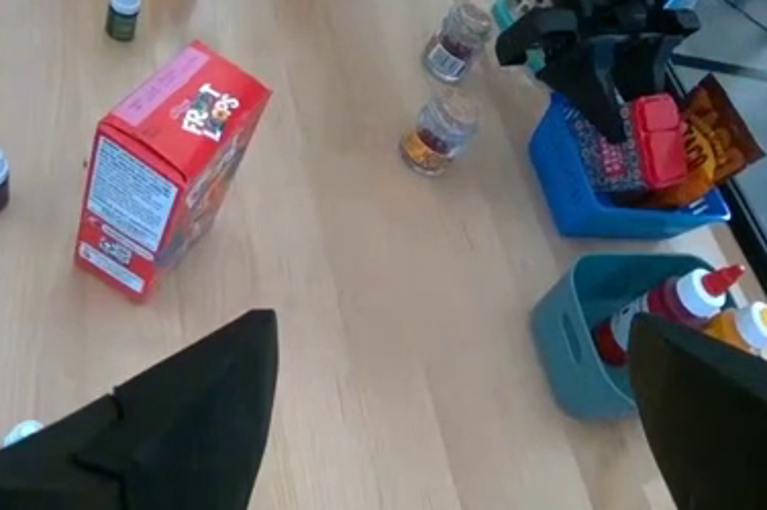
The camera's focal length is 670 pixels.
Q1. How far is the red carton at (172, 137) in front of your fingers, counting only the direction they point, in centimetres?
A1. 16.8 centimetres

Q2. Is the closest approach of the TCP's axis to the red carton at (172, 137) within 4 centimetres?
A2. no

